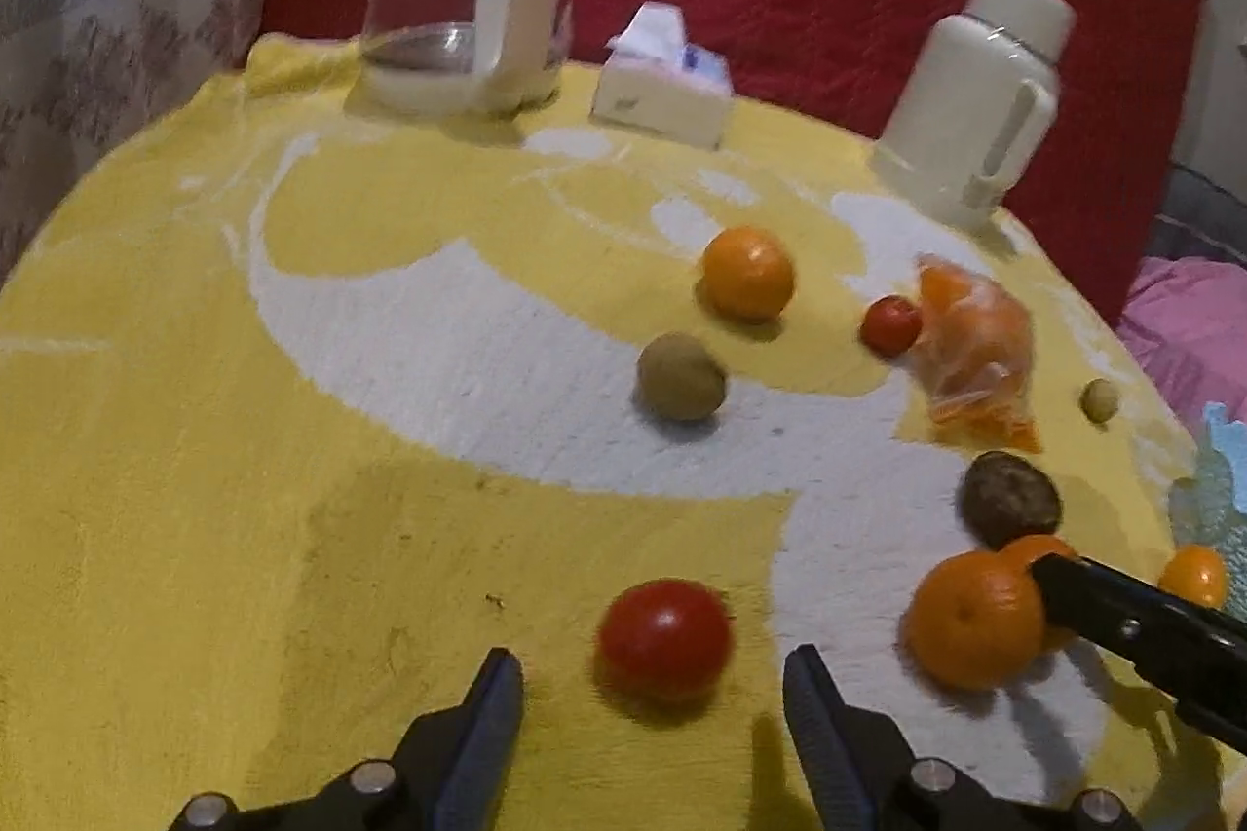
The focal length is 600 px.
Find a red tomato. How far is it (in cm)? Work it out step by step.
Pixel: (664, 640)
Opposite edges: (602, 617), (724, 669)
Apparent size = √((724 - 602)² + (669 - 617)²) = 133 px
True size ≈ 2.8 cm
Distance = focal length · true size / apparent size = 600 · 2.8 / 133 = 12.6 cm
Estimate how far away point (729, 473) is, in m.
0.18
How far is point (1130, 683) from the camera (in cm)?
17.2
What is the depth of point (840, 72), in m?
0.73
